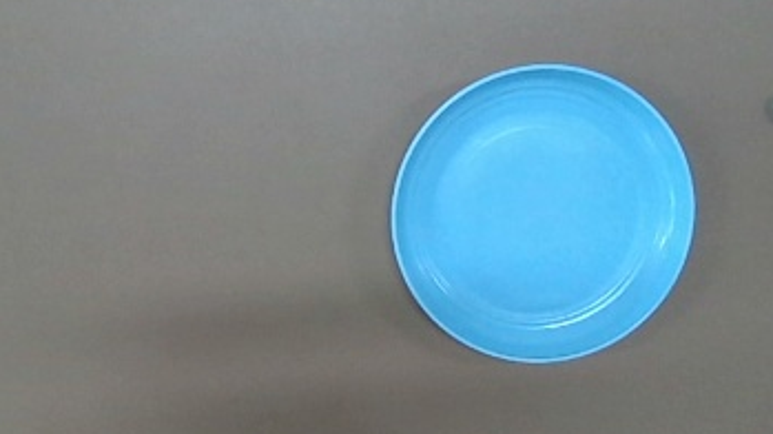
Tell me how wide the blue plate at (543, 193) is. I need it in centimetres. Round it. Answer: It measures about 20 cm.
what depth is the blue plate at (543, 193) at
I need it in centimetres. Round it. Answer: Somewhere near 57 cm.
